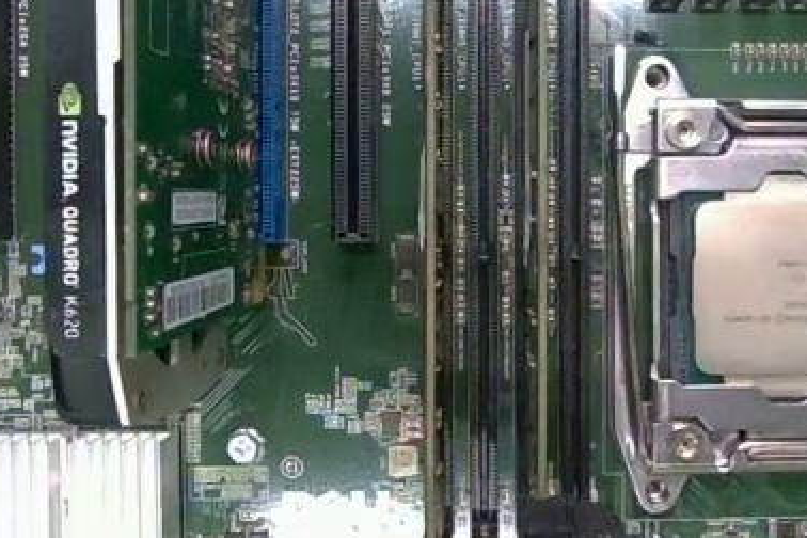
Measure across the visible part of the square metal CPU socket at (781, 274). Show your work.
Real span ≈ 8.3 cm
Edges: (781, 101), (781, 470)
Span in the image = 470 - 101 = 369 px
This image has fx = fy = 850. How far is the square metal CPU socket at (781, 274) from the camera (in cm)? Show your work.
Depth = focal length * real span / span in the image = 850 * 8.3 / 369 = 19.1 cm
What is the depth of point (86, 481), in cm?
17.9
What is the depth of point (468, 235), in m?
0.189
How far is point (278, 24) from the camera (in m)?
0.187
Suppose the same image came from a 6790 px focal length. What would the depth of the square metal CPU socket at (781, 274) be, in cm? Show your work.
Depth = focal length * real span / span in the image = 6790 * 8.3 / 369 = 152.7 cm
